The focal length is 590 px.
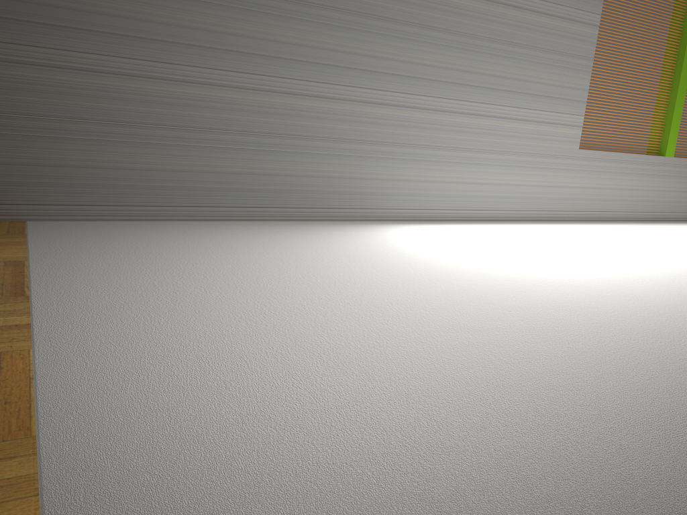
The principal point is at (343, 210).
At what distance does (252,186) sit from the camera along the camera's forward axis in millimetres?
3935

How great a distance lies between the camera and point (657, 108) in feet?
19.8

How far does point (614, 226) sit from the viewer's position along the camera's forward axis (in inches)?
213

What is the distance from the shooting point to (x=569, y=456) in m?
1.48

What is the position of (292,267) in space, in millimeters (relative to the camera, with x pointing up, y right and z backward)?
(-285, -252, -2955)

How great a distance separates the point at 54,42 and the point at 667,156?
5.56m

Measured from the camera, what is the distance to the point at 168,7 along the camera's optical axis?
3.48 metres

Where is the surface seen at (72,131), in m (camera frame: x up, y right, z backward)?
(0.45, -1.53, -3.36)

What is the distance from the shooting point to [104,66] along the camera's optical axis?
3.37 metres

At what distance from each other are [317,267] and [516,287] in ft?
3.32

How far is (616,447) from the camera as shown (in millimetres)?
1545

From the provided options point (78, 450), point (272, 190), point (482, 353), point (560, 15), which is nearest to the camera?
point (78, 450)

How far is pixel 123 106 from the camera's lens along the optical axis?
3465mm

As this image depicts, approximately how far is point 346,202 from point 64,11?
2.14 meters

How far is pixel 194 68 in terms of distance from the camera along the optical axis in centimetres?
361

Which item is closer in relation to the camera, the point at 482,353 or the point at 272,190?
the point at 482,353

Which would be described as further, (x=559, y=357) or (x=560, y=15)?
(x=560, y=15)

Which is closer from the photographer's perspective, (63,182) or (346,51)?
(63,182)

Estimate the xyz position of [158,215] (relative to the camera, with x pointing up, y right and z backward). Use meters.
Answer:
(-0.03, -1.15, -3.68)

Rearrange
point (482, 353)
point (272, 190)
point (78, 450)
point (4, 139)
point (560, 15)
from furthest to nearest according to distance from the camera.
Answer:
point (560, 15) → point (272, 190) → point (4, 139) → point (482, 353) → point (78, 450)

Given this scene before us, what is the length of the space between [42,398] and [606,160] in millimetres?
5250

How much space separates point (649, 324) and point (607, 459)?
1.33 m

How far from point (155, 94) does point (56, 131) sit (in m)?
0.59
